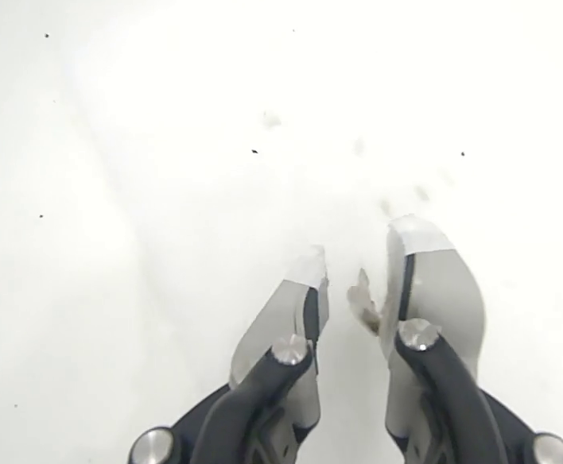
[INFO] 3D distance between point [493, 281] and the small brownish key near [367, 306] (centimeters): 5.0
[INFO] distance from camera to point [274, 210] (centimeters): 16.2
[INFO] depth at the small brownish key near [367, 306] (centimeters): 14.5
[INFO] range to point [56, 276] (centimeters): 17.6
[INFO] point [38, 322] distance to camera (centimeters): 17.2
